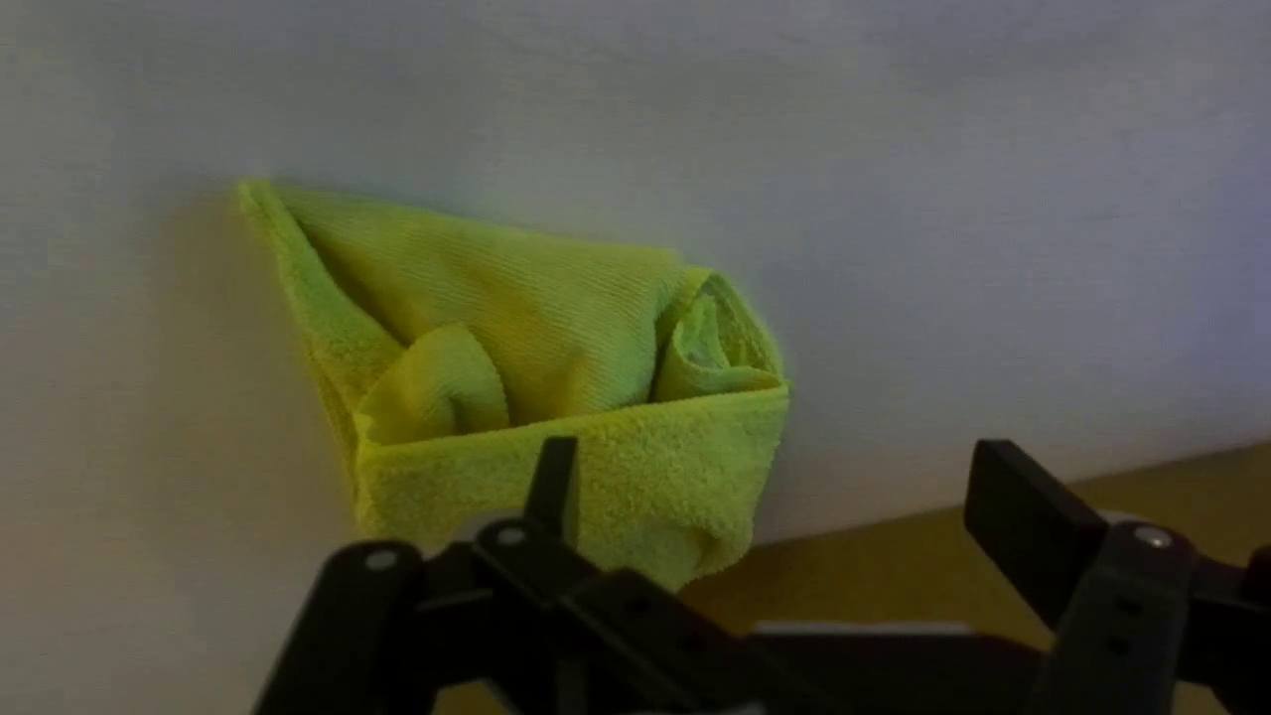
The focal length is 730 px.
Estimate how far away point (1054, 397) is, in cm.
27.4
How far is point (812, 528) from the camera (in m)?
0.321
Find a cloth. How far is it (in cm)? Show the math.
Location: (517, 299)
Opposite edges: (306, 355), (779, 439)
Size in pixels = √((779 − 306)² + (439 − 355)²) = 480 px
Actual size ≈ 16.2 cm
Depth = focal length × actual size / size in pixels = 730 × 16.2 / 480 = 24.6 cm
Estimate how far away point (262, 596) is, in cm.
38.0
